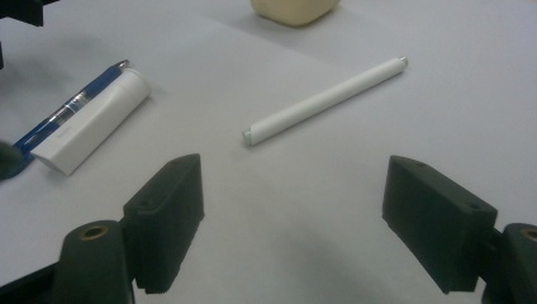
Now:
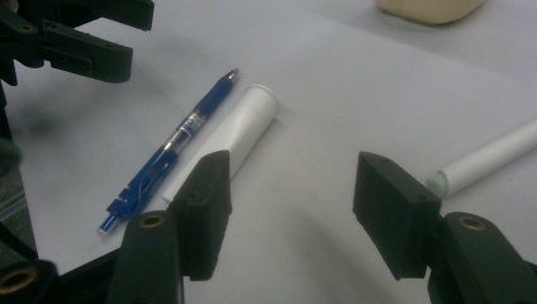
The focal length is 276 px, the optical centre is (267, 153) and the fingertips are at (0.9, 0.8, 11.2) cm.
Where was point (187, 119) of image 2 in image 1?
[72, 99]
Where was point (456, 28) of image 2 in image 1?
[309, 29]
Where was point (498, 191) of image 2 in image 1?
[291, 141]
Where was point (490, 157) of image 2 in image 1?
[287, 117]
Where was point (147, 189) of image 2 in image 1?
[27, 153]
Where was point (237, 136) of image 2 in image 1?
[104, 107]
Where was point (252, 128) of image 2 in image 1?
[121, 103]
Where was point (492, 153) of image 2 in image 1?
[288, 114]
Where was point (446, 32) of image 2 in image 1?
[301, 32]
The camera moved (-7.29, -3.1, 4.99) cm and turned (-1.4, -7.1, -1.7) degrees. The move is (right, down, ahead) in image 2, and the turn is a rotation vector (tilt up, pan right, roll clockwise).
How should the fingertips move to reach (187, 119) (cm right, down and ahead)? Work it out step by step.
Match in image 1: (72, 99)
Lens distortion: small
Corrected for the turn = (72, 99) rotated by (1.4, 7.1, 1.7) degrees = (120, 91)
Parallax in x = 120 - 187 = -67 px
Pixels from centre = 120 - 267 = -147 px
Depth = (focal length × move right - pixels from centre × move ahead) / parallax = (276 × (-7.29) - (-147) × 4.99) / (-67) = (-2012.04 - (-733.53)) / (-67) = -1278.51 / (-67) = 19.1 cm
Right of the camera = (x - centre x) × depth / focal length = (187 - 267) × 19.1 / 276 = -5.5 cm
Down from the camera = (y - centre y) × depth / focal length = (119 - 153) × 19.1 / 276 = -2.4 cm
From the fingertips = (right, down, depth) - fingertips = (-5.5, -2.4, 19.1) - (0.9, 0.8, 11.2) = (-6.4, -3.2, 7.9) cm
Between the fingers? no
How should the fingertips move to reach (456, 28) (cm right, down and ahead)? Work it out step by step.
Match in image 1: (309, 29)
Lens distortion: small
Corrected for the turn = (309, 29) rotated by (1.4, 7.1, 1.7) degrees = (350, 19)
Parallax in x = 350 - 456 = -106 px
Pixels from centre = 350 - 267 = 83 px
Depth = (focal length × move right - pixels from centre × move ahead) / parallax = (276 × (-7.29) - 83 × 4.99) / (-106) = (-2012.04 - 414.17) / (-106) = -2426.21 / (-106) = 22.9 cm
Right of the camera ≈ 15.9 cm
Down from the camera ≈ -10.4 cm
From the fingertips = (right, down, depth) - fingertips = (15.9, -10.4, 22.9) - (0.9, 0.8, 11.2) = (15.0, -11.2, 11.7) cm
Between the fingers? no
